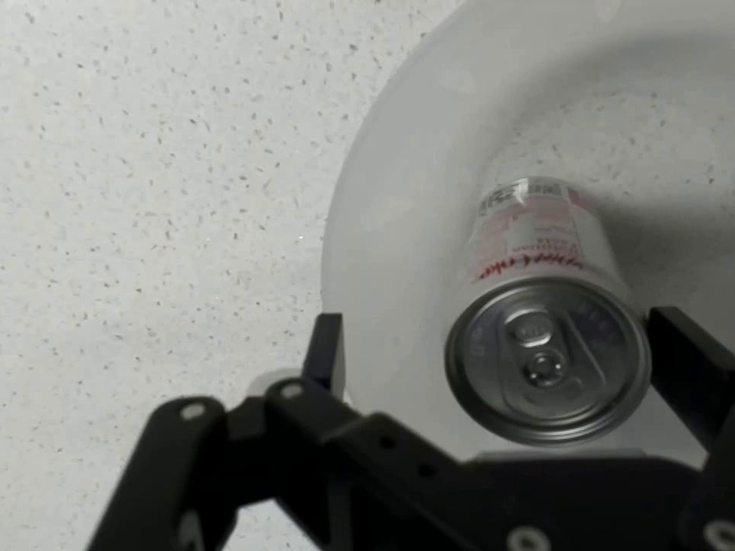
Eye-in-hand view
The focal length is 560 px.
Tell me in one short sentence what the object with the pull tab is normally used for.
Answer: It is normally used to hold a drink.
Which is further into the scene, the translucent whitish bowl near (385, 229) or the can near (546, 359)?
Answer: The translucent whitish bowl
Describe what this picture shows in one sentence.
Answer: A black gripper is positioned around a white and silver soda can with red lettering, which is in a translucent whitish bowl on a speckled white surface.
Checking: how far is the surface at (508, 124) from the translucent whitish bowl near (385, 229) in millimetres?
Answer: Approx. 69 mm
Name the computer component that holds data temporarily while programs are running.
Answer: RAM (random-access memory)
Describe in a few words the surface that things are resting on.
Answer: A white speckled countertop or similar surface
